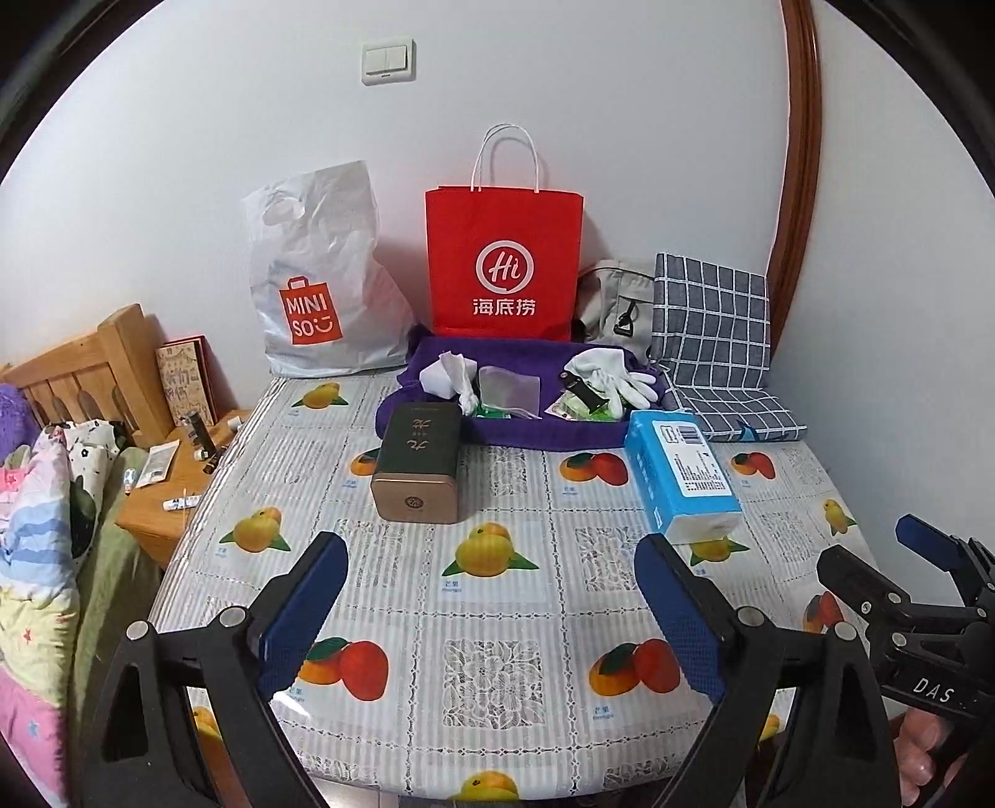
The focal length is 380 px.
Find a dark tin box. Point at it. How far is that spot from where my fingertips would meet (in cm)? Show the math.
Where the fingertips would meet: pixel (490, 531), depth ≈ 13.1 cm
Dark tin box: pixel (420, 463), depth ≈ 35.4 cm
Forward = object depth - fingertip depth = 35.4 - 13.1 = 22.3 cm
Right of the fingertips ≈ -6.6 cm
Down from the fingertips ≈ -0.5 cm
Distance = √(forward² + right² + down²) = √(22.3² + (-6.6)² + (-0.5)²) = 23.3 cm
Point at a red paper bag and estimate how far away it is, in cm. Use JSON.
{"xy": [504, 268], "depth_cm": 53.1}
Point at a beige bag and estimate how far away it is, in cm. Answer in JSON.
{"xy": [616, 305], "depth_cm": 58.7}
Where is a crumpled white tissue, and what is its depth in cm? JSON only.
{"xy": [445, 376], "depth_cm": 50.5}
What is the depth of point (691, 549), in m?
0.35
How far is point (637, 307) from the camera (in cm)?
57.4
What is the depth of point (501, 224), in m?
0.49
